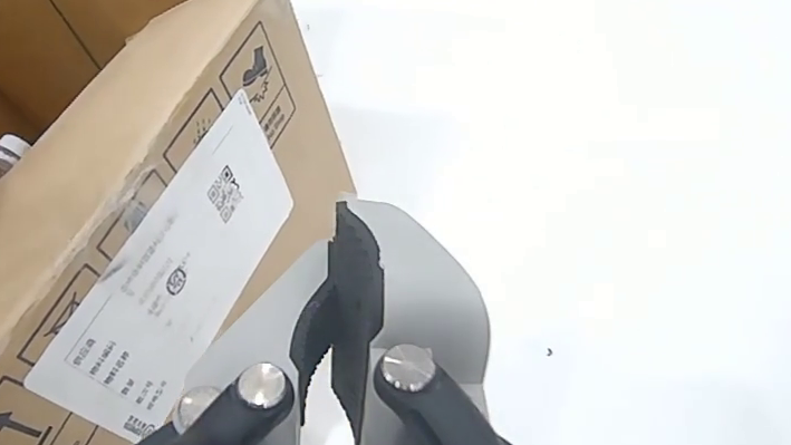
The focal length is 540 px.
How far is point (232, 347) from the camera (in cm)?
9.6
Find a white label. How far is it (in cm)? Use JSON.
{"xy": [117, 365], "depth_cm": 19.1}
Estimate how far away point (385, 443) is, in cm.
8.5
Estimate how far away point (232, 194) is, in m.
0.226
